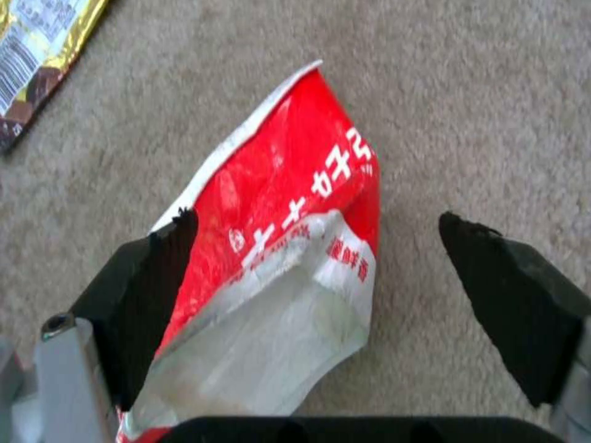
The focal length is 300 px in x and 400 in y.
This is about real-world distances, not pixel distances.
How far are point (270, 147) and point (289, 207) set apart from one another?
2.5 centimetres

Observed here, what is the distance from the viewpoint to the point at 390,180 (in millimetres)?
158

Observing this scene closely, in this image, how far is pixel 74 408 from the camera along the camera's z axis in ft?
0.182

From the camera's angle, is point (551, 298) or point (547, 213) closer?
point (551, 298)

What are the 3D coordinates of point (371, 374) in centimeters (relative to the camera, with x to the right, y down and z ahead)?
(3.6, 5.4, 14.6)

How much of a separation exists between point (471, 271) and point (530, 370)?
2.9 cm

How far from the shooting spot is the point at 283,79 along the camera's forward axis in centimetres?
17.2

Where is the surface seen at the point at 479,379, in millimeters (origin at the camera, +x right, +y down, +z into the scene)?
(85, 54, 141)

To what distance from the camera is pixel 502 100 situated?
0.157m

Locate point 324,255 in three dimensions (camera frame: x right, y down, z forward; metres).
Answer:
(0.011, 0.009, 0.124)

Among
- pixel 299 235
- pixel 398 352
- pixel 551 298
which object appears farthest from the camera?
pixel 398 352

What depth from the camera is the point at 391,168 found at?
0.520 feet

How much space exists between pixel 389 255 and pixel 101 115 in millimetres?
180

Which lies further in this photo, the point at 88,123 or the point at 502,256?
the point at 88,123

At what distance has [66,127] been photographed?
18.4 centimetres

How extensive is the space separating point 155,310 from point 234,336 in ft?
0.143

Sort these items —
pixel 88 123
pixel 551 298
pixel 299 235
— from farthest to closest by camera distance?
pixel 88 123 > pixel 299 235 > pixel 551 298

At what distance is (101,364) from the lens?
69 mm

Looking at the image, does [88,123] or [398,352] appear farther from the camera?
[88,123]

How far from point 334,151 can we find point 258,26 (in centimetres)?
8.2

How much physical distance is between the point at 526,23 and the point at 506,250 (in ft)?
0.414

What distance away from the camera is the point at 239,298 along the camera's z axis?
0.404 ft

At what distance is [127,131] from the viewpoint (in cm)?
17.9
